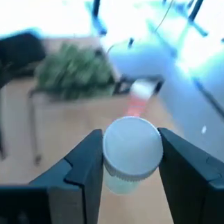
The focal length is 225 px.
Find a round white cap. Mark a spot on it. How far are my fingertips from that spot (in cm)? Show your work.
Where the fingertips would meet: at (132, 137), depth ≈ 10.9 cm
Round white cap: at (133, 152), depth ≈ 9.1 cm
Forward = object depth - fingertip depth = 9.1 - 10.9 = -1.8 cm
Right of the fingertips ≈ -0.1 cm
Down from the fingertips ≈ 0.3 cm
Total distance = sqrt(forward^2 + right^2 + down^2) = sqrt((-1.8)^2 + (-0.1)^2 + 0.3^2) = 1.8 cm
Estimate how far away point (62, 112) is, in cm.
31.1
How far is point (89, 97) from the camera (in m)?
0.418
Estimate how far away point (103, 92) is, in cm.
42.7
